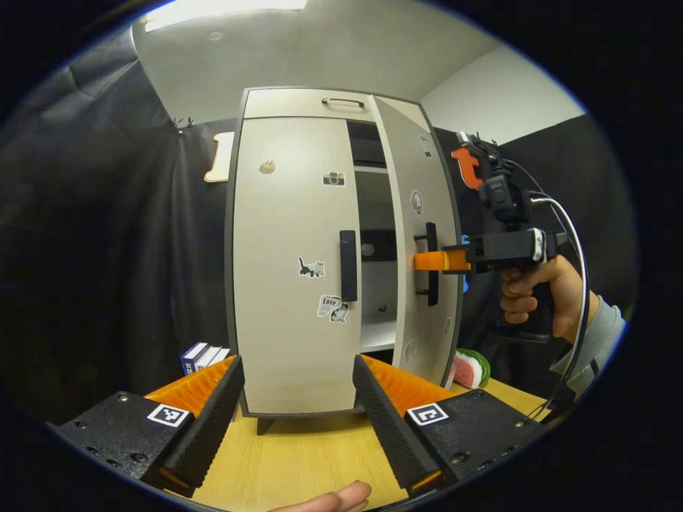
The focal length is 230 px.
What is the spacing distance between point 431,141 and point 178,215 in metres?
0.904

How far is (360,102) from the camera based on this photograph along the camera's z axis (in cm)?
46.1

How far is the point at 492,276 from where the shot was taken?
91.5cm

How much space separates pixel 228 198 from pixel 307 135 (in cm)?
22.9

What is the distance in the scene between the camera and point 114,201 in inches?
14.10

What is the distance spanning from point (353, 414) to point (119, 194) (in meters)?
1.001

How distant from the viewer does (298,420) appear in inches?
18.91

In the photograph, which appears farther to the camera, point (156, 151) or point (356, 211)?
point (156, 151)

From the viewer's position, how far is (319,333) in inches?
15.82

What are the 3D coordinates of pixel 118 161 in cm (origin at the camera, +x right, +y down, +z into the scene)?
(-58.0, -31.1, 33.5)

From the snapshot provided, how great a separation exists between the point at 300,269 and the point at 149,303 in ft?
1.975

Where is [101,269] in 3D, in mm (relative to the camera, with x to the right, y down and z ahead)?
(-581, 34, 321)

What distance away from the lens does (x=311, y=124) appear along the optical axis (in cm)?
43.0

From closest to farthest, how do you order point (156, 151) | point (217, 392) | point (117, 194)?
point (217, 392), point (117, 194), point (156, 151)

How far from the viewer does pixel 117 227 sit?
0.390m

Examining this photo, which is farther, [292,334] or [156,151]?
[156,151]

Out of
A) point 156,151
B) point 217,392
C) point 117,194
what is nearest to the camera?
point 217,392

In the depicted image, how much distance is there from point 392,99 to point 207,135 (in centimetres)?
79.2

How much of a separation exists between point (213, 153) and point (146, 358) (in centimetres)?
94.0

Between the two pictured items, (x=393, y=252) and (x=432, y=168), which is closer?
(x=432, y=168)

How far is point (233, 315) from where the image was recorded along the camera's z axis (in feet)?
1.210

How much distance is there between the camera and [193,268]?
2.343 ft

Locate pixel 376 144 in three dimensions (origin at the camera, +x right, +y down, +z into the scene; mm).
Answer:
(116, -369, 592)
